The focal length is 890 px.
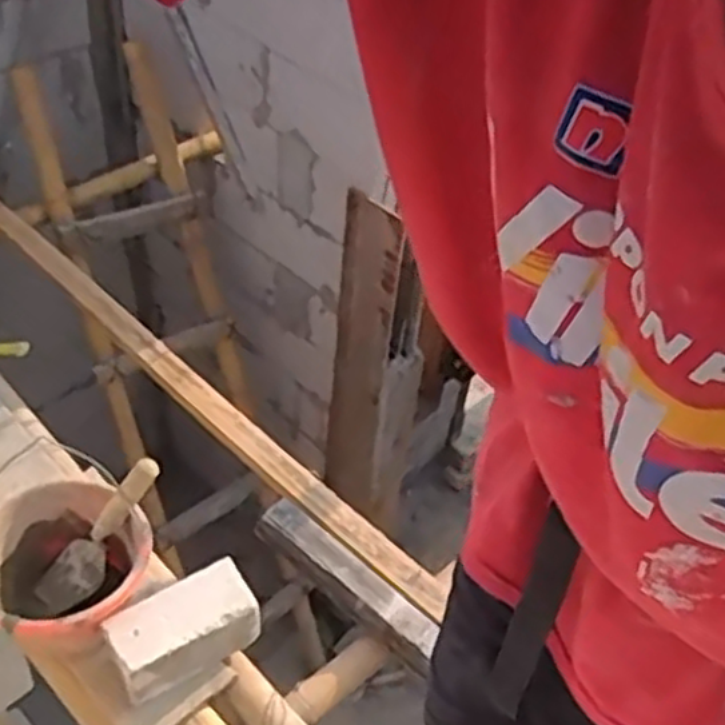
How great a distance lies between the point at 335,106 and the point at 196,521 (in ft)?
3.879

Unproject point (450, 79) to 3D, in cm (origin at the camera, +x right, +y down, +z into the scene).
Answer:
(2.7, -8.6, 27.3)

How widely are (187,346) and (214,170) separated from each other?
0.447 metres

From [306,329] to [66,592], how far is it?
120.7cm

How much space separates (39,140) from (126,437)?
749mm

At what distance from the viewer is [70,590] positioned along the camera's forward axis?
1.300m

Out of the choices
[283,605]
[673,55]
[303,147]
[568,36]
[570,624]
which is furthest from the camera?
[283,605]

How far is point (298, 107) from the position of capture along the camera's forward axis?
75.32 inches

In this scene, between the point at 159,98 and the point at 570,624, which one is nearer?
the point at 570,624

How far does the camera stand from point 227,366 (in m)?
2.270

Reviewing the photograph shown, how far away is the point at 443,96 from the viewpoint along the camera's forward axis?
27.9 cm

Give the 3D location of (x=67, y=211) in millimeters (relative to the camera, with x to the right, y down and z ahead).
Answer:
(-678, -346, 2054)

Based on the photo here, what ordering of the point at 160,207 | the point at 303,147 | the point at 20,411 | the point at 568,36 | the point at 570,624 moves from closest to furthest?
the point at 568,36 < the point at 570,624 < the point at 20,411 < the point at 303,147 < the point at 160,207

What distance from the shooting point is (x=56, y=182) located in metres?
2.026

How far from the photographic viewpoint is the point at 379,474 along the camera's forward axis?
2.459 m

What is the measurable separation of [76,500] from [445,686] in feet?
2.413

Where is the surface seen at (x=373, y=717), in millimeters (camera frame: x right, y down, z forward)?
(33, 1112, 2786)

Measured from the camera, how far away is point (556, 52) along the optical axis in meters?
0.237

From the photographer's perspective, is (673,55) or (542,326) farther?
(542,326)

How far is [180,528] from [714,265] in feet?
7.627

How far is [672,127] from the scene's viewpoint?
196 millimetres

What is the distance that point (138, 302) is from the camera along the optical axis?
277.3cm

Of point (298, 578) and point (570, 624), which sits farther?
point (298, 578)
